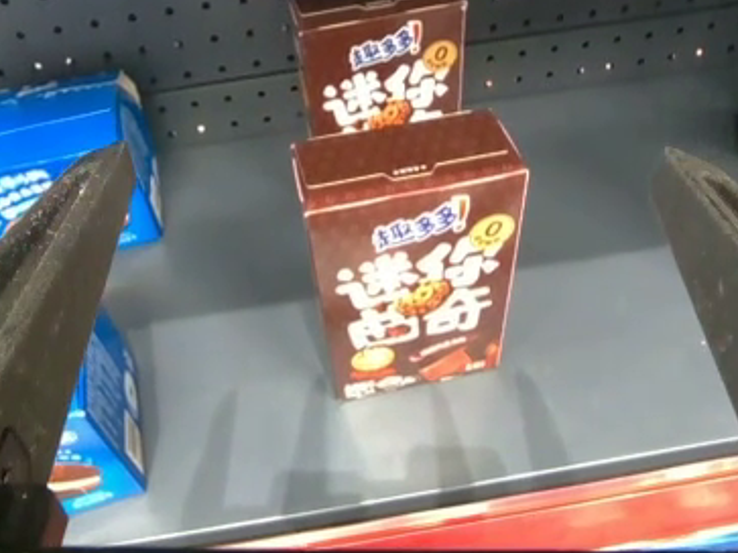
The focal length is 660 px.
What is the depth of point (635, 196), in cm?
44.3
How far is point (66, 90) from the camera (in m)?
0.456
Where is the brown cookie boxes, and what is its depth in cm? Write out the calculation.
Pixel: (411, 249)
Edge pixels: (314, 272), (518, 234)
Size in the image = sqrt((518 - 314)^2 + (272 - 234)^2) = 208 px
True size: about 9.6 cm
Depth = focal length * true size / size in the image = 660 * 9.6 / 208 = 30.5 cm
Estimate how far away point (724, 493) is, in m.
0.335
